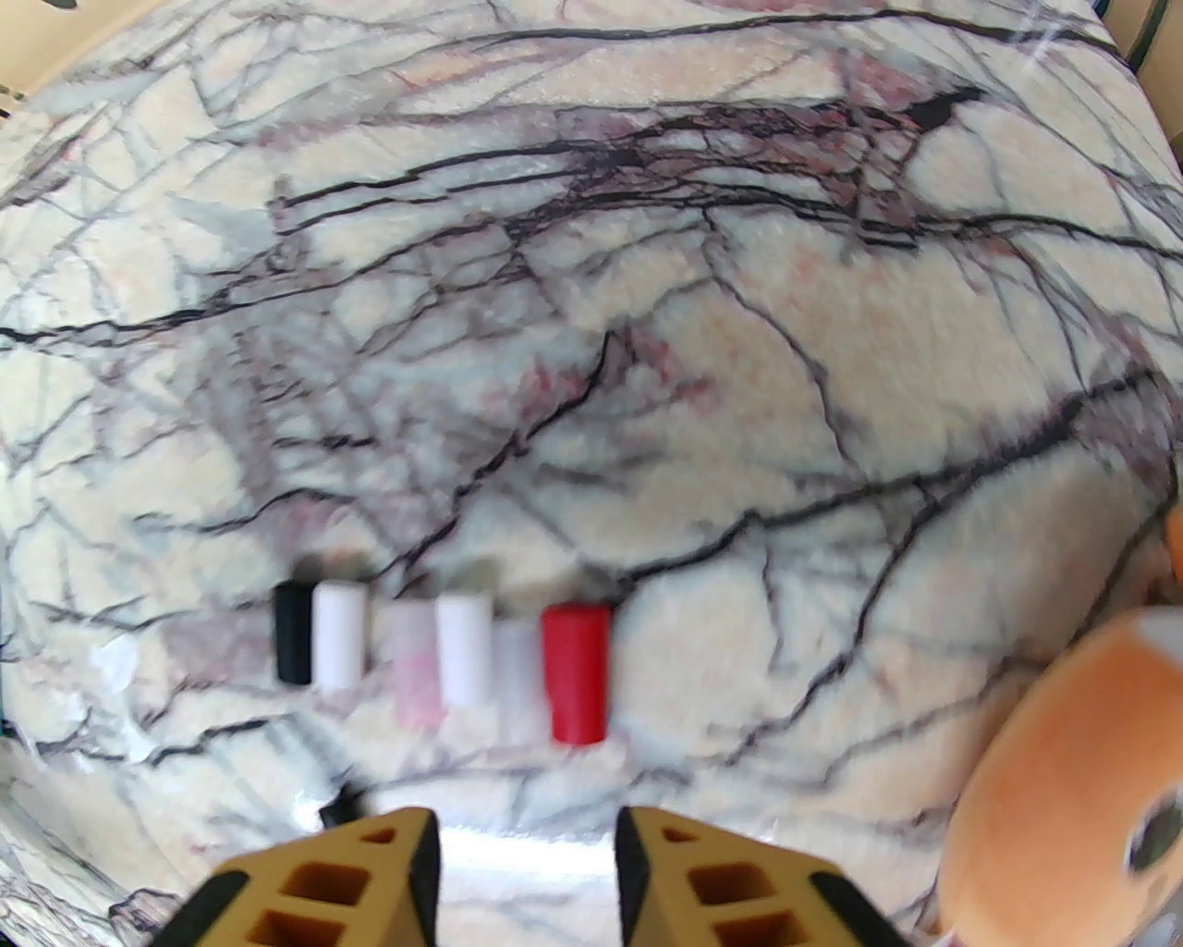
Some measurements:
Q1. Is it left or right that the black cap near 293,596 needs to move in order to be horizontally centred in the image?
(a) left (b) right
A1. b

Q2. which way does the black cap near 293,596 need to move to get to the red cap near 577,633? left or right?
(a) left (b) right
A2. b

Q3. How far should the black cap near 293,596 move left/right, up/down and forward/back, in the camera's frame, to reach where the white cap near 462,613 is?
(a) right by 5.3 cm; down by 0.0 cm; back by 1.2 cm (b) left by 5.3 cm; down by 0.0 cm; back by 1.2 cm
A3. a

